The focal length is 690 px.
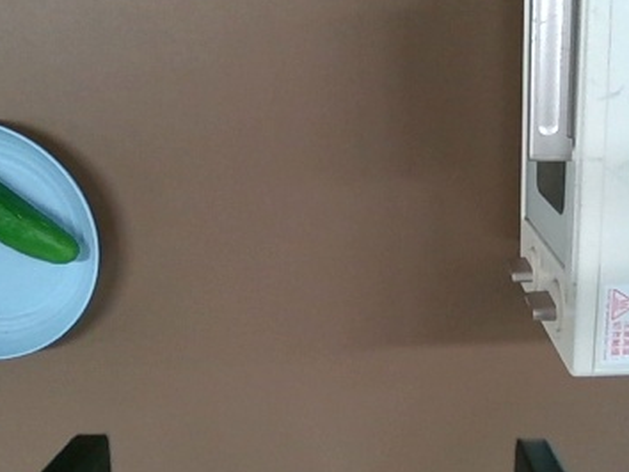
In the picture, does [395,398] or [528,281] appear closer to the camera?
[528,281]

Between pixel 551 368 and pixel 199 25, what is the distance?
0.460 meters

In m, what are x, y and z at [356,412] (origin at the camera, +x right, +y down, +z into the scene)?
(0.042, 0.175, 0.688)

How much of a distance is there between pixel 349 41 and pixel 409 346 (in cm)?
29.4

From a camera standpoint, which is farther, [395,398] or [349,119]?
[395,398]

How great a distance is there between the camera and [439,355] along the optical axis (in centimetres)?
66.5

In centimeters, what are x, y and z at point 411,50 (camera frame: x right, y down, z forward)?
(8.4, -16.1, 58.3)

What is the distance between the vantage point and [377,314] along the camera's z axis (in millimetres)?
656

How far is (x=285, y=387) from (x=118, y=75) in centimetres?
33.2

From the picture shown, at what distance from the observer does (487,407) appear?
0.678 meters

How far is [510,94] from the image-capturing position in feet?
1.928

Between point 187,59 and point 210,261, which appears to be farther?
point 210,261

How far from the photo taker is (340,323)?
661 millimetres

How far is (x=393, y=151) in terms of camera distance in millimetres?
610

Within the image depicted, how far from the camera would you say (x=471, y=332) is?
656 millimetres

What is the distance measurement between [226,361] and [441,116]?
0.312 meters

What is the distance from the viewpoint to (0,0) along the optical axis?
59.3cm
